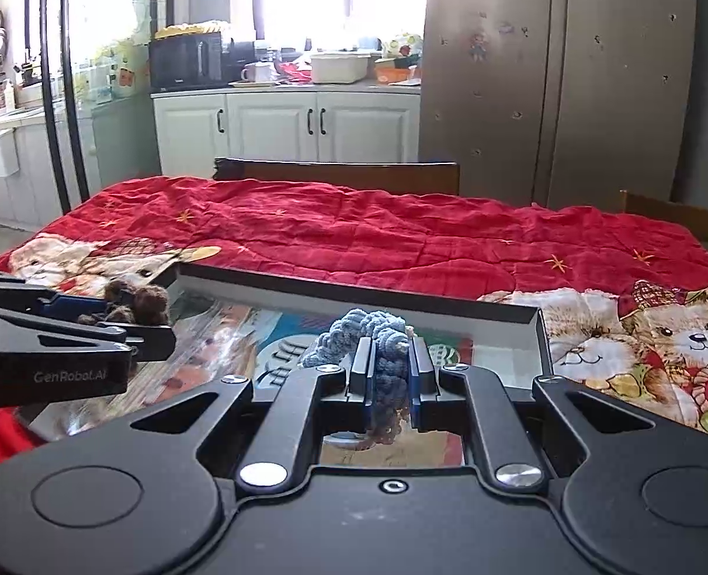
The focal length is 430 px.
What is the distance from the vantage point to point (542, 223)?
509 mm

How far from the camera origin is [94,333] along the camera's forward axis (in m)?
0.159

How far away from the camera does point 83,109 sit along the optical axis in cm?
159.0

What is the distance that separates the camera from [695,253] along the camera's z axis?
0.418m

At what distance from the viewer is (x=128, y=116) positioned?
1899 mm

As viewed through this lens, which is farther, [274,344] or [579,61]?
[579,61]

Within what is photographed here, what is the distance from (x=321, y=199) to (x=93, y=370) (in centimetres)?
46.3

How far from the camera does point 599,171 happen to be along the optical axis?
1.207 meters

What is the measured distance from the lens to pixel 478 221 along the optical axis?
1.700 ft

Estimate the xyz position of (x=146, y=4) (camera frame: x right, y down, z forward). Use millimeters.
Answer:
(-1147, -1449, 1757)

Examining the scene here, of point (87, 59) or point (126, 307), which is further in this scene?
point (87, 59)

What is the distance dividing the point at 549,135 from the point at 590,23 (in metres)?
0.395

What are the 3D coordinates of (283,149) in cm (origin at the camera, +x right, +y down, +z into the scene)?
(-31.9, -59.8, 183.0)

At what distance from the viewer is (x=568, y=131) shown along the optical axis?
1178mm

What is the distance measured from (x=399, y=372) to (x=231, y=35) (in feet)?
6.748

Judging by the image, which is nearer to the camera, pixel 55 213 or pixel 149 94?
pixel 149 94

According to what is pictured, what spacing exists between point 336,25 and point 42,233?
1.915 m
